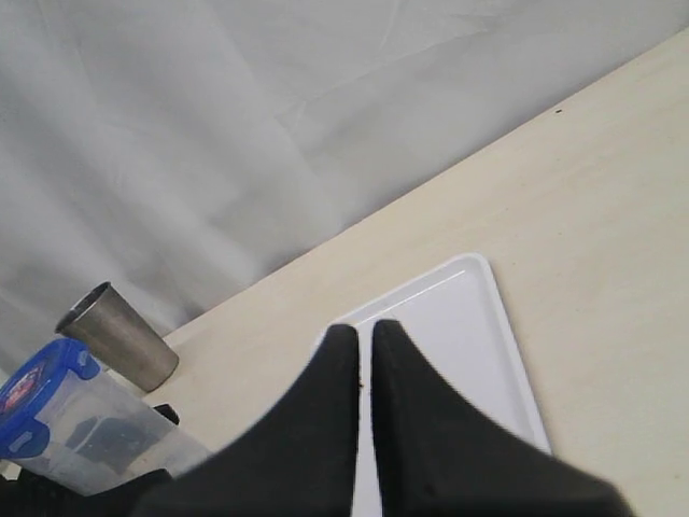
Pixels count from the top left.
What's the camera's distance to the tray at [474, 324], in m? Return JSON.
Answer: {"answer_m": 0.436}
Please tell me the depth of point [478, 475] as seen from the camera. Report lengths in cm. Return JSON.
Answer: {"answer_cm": 5.8}
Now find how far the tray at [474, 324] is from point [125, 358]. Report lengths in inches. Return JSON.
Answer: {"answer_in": 19.4}
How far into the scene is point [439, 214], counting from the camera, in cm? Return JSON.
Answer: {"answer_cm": 62.1}
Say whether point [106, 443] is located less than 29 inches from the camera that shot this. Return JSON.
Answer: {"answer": true}
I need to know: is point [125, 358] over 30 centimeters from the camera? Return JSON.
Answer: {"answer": true}
